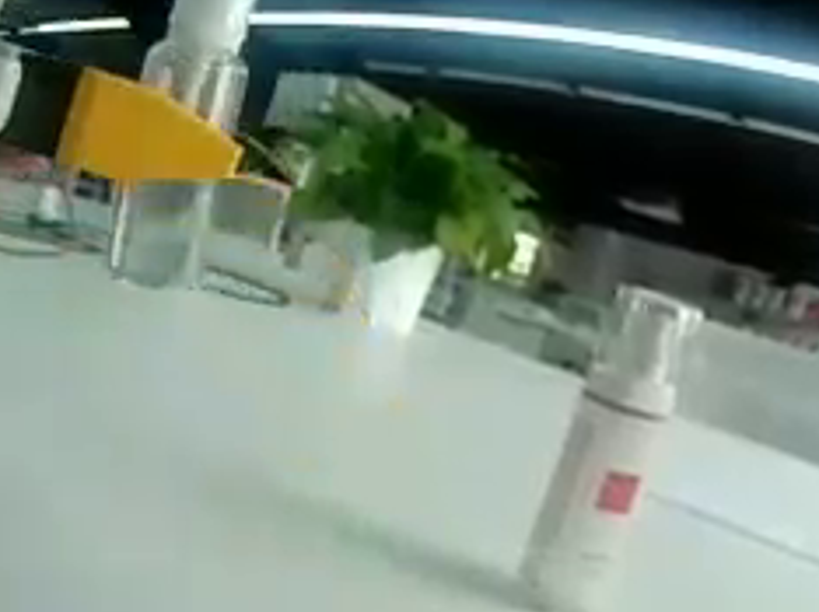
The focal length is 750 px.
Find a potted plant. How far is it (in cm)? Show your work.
Pixel: (407, 176)
Edge pixels: (345, 98), (452, 258)
Apparent size = sqrt((452 - 345)**2 + (258 - 98)**2) = 192 px
Real size ~ 26.2 cm
Depth = focal length * real size / apparent size = 750 * 26.2 / 192 = 102.3 cm
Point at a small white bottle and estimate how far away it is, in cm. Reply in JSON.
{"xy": [603, 473], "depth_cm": 25.9}
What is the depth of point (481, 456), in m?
0.494
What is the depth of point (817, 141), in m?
4.313
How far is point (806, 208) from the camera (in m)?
4.816
